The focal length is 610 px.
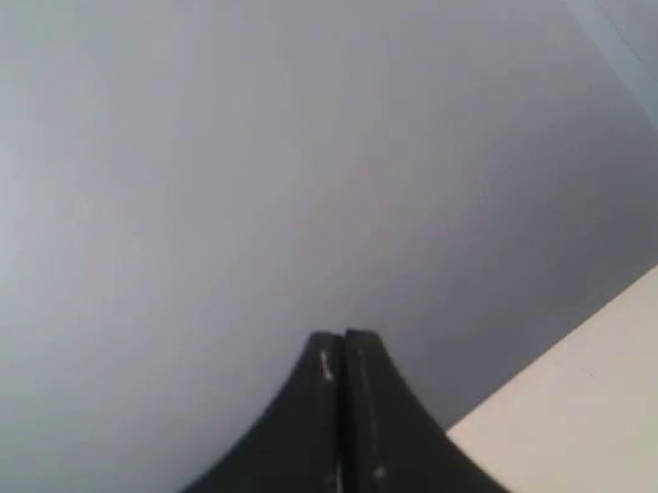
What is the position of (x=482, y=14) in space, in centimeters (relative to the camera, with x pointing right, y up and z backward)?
(21.1, 32.0, -82.0)

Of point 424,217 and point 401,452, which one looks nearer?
point 401,452

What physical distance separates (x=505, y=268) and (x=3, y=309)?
0.639 meters

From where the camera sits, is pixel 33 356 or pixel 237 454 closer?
pixel 237 454

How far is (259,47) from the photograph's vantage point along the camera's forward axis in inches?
30.93

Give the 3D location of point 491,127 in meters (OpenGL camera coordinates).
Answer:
(0.222, 0.163, -0.820)

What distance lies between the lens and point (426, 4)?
0.812 metres

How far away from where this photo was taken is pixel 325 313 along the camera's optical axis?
2.621ft

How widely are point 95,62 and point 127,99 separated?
0.193ft

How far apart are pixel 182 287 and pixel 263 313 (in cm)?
10.6

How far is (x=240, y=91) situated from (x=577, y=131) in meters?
0.464

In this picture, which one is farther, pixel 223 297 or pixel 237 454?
pixel 223 297

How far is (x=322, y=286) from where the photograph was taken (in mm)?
798

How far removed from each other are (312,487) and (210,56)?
0.775m

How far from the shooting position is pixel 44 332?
0.764 m

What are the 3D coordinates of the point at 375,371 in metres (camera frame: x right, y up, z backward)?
(0.008, -0.020, -0.100)

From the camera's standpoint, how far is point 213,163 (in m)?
0.780

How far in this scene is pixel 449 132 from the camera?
814mm

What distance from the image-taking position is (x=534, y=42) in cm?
82.6

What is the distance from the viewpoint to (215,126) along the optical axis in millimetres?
780

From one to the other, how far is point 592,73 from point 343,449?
34.04 inches
